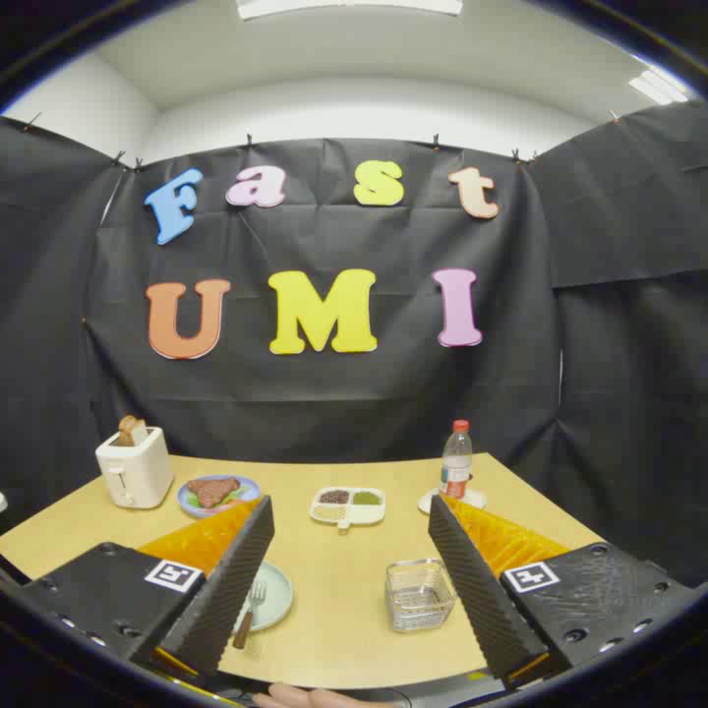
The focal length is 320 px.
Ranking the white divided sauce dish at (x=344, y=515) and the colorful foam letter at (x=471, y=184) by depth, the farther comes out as the colorful foam letter.
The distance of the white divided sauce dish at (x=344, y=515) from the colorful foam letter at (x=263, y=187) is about 116.5 cm.
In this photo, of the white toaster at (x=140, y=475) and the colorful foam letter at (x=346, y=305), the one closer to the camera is the white toaster.
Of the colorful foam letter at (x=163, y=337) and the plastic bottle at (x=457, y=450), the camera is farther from the colorful foam letter.
